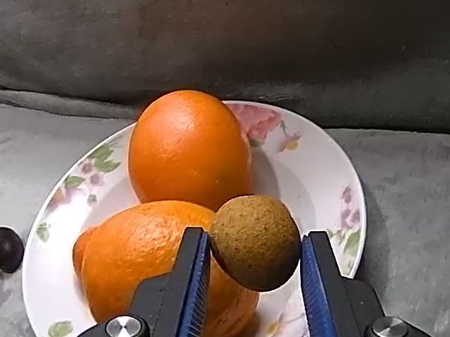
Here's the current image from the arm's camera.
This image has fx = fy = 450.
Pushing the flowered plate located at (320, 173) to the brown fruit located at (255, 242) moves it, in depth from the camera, closer
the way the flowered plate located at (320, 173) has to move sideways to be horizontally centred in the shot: left.
